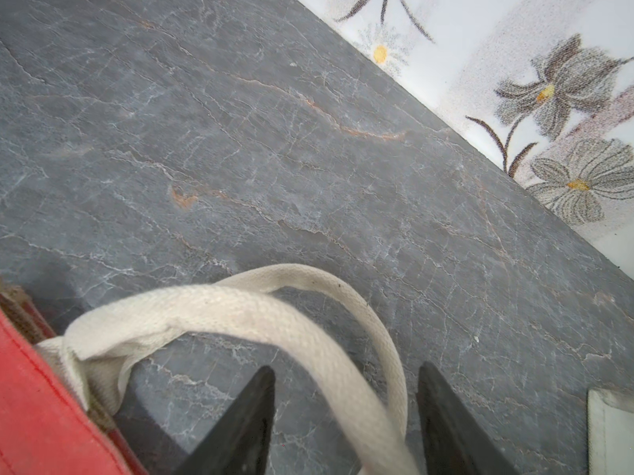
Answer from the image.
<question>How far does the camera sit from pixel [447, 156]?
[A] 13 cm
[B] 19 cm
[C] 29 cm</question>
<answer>[C] 29 cm</answer>
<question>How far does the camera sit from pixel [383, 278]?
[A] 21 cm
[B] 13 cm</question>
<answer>[A] 21 cm</answer>
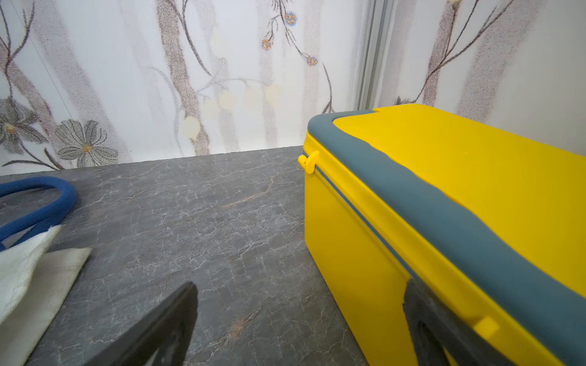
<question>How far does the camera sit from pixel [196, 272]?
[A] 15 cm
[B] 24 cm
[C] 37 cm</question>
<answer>[B] 24 cm</answer>
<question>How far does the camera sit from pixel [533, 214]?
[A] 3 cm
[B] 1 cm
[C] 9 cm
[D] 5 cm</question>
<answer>[C] 9 cm</answer>
